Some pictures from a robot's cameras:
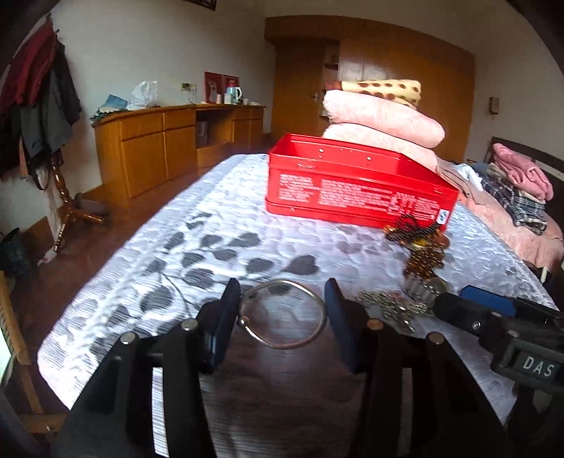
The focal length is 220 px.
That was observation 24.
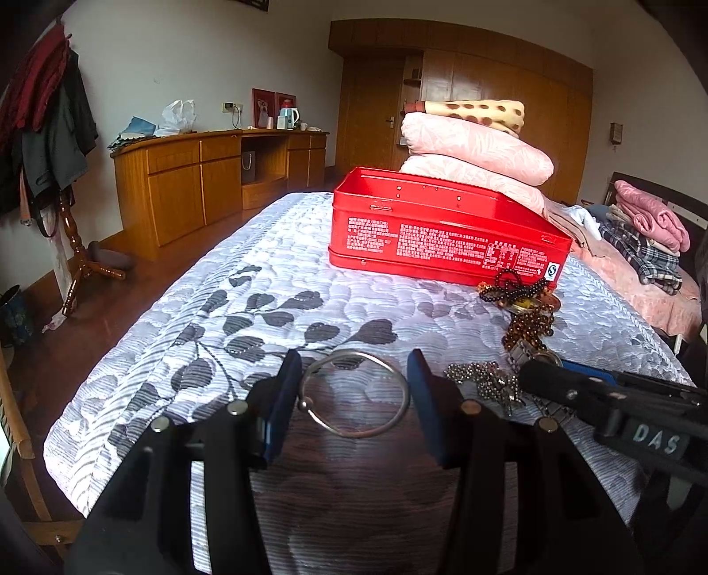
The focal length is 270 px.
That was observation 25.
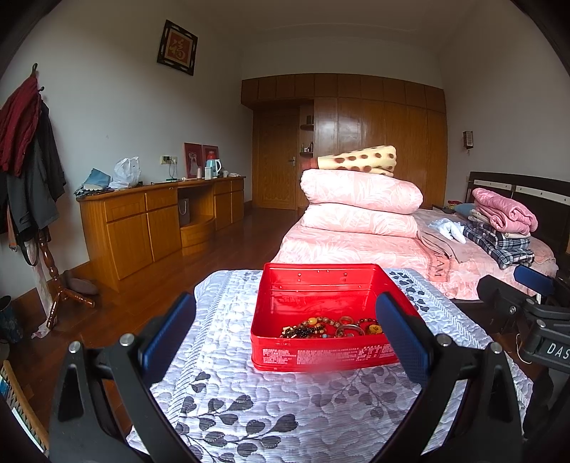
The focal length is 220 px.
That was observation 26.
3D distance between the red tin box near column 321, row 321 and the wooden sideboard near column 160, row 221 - 64.1 inches
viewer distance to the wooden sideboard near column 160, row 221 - 61.4 inches
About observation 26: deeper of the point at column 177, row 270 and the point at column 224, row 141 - the point at column 224, row 141
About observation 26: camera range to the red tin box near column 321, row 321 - 14.1 inches
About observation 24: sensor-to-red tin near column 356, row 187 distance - 8.5 inches
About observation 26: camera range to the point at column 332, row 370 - 10.0 inches
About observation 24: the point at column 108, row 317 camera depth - 3.9 inches
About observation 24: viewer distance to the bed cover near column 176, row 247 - 6.9 inches
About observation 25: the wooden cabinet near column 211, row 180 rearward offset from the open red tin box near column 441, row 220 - 48.0 inches
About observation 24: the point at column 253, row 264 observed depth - 6.6 inches
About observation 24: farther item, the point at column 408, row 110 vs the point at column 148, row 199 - the point at column 148, row 199
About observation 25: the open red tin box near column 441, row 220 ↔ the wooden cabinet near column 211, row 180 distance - 66.2 inches
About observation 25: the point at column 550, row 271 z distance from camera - 8.7 inches
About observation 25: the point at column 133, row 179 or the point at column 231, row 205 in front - the point at column 133, row 179
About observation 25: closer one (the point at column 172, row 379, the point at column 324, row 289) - the point at column 172, row 379
